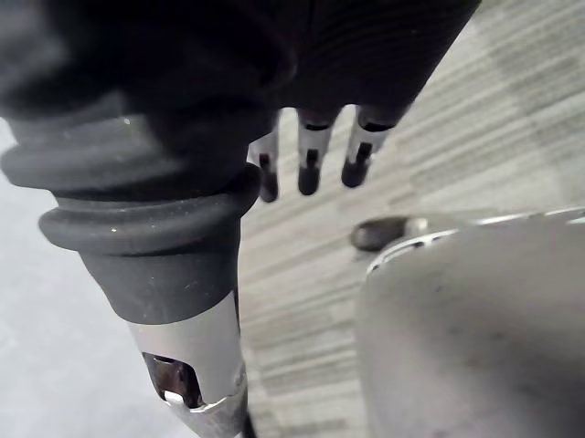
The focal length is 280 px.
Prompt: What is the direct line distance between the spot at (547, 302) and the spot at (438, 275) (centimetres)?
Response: 4.2 centimetres

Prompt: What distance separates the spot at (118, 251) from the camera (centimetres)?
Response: 5.5 centimetres, roughly.

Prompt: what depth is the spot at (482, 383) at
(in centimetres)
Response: Approximately 8.4 centimetres.

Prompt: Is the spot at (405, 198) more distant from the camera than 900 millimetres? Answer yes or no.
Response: No.

